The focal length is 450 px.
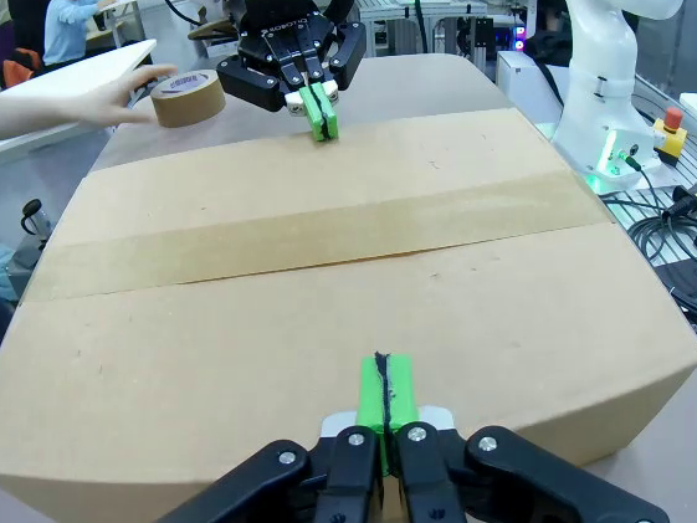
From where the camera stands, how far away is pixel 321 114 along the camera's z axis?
300 millimetres

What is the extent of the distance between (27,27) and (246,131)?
3.304 meters

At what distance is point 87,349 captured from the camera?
189mm

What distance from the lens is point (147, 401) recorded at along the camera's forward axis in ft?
0.551

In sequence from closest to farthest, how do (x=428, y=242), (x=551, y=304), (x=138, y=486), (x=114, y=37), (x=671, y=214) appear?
(x=138, y=486)
(x=551, y=304)
(x=428, y=242)
(x=671, y=214)
(x=114, y=37)

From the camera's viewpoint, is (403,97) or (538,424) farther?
(403,97)

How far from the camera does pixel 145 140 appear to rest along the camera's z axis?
583 millimetres

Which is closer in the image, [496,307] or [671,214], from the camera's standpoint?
[496,307]

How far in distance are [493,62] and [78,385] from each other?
7.472 ft

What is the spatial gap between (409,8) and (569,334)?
1968mm

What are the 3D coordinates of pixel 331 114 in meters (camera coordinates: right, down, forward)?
(-0.012, -0.101, 0.298)

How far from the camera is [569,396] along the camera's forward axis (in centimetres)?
15.6

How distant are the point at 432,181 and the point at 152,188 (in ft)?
0.616

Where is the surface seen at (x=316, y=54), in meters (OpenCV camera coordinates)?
(-0.025, -0.160, 0.321)

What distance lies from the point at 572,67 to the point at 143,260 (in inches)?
26.81

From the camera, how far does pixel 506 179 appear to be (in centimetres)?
25.9

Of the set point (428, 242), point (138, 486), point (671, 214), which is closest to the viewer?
point (138, 486)

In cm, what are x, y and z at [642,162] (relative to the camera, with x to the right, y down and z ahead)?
(52.2, -17.5, 66.4)

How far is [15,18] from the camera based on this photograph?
2305 mm

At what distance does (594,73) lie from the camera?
1.878 ft

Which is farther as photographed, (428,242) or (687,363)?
(428,242)

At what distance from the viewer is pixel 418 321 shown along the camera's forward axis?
189 millimetres

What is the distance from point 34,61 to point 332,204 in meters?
3.505
